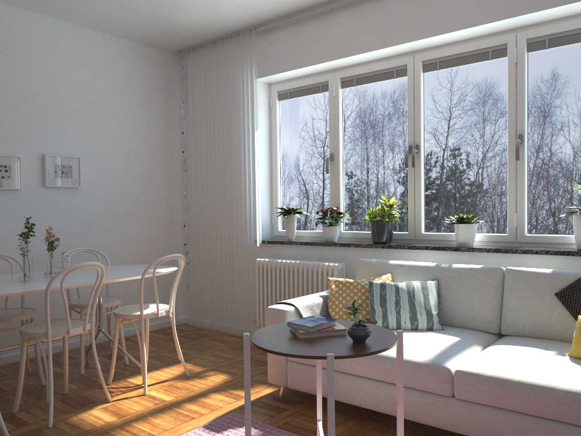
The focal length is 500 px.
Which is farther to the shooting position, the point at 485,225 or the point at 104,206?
the point at 104,206

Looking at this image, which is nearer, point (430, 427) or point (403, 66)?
point (430, 427)

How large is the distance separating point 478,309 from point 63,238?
3.46 m

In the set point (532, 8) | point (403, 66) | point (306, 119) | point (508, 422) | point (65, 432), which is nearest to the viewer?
point (508, 422)

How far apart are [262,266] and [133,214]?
4.90 feet

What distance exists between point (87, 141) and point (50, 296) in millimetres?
1423

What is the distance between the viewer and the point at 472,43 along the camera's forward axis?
367 cm

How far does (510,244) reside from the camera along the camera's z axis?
3.56 metres

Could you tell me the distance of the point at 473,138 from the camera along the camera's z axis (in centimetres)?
372

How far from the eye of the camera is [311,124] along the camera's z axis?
4.65 metres

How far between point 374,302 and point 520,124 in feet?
5.30

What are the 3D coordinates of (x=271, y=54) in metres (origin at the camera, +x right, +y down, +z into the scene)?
(-0.17, -1.57, 4.59)

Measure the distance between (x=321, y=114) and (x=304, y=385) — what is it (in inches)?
99.1

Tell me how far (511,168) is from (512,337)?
124 centimetres

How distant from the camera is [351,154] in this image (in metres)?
4.39

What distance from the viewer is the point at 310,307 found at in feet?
10.7

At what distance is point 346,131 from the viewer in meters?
4.41

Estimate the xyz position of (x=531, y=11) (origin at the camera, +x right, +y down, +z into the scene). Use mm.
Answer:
(1542, -1377, 3213)

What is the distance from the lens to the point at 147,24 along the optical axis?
14.9 feet

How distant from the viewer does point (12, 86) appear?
4.10 m

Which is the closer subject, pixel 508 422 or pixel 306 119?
pixel 508 422

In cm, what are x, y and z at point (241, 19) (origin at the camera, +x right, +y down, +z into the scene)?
(-44, -184, 446)

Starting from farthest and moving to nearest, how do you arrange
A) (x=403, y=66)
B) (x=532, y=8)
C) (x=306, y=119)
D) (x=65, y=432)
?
(x=306, y=119)
(x=403, y=66)
(x=532, y=8)
(x=65, y=432)
